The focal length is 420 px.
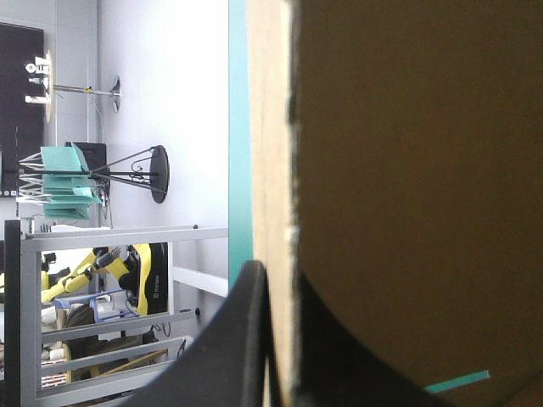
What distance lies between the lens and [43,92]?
4.153 metres

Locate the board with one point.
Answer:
(407,170)

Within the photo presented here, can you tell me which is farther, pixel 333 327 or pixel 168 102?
pixel 168 102

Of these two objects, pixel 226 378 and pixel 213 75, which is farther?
pixel 213 75

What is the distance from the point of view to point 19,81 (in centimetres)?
405.3

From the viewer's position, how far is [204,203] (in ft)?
7.759

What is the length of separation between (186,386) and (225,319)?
23 mm

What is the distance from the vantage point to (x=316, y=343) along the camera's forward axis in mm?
76

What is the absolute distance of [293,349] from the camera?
7.5 centimetres

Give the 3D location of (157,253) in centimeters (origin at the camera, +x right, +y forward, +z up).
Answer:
(-71.7, 272.2, -45.7)

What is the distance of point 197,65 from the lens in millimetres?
2489

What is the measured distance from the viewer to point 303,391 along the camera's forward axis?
0.201 ft

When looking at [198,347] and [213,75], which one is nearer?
[198,347]

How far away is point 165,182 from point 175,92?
59.5 centimetres

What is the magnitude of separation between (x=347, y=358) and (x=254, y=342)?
17 mm

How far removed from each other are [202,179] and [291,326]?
233.3cm

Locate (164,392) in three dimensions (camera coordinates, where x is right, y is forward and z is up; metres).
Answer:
(-0.015, 0.062, -0.031)

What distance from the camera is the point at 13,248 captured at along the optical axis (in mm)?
1158
